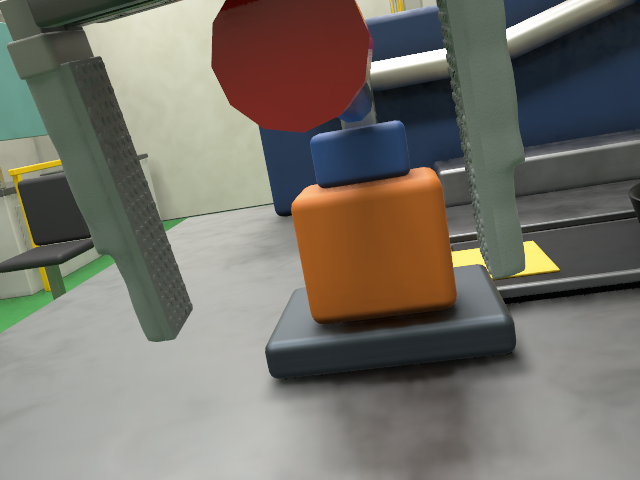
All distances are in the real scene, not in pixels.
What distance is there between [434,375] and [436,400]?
0.035 metres

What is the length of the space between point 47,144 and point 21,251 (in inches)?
129.56

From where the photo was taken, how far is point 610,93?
1.012 m

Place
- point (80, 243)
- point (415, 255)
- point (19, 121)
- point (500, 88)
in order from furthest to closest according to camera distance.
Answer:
point (19, 121)
point (80, 243)
point (415, 255)
point (500, 88)

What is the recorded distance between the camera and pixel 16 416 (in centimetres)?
47.0

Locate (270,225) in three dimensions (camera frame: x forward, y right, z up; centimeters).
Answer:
(108.0, -8.8, 2.6)

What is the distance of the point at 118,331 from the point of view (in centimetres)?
63.4

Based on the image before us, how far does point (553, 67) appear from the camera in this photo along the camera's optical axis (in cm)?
101.3

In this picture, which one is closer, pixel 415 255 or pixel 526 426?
pixel 526 426

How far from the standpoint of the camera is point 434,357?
427mm

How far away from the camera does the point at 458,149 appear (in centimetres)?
106.3

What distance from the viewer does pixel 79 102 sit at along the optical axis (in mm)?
186

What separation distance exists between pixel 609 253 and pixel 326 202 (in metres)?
0.308

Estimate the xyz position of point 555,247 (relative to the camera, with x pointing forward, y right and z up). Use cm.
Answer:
(62.3, 24.2, -0.8)

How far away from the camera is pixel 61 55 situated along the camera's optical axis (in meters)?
0.184

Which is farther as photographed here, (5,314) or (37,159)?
(37,159)

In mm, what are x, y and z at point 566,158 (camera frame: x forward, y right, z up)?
(911, 370, 122)

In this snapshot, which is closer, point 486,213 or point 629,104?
point 486,213

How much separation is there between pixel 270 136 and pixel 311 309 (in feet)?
2.264

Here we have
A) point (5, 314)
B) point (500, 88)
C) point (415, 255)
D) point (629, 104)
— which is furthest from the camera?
point (5, 314)

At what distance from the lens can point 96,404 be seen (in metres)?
0.465

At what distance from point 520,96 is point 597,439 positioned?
821 millimetres

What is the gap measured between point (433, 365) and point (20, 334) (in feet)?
1.620
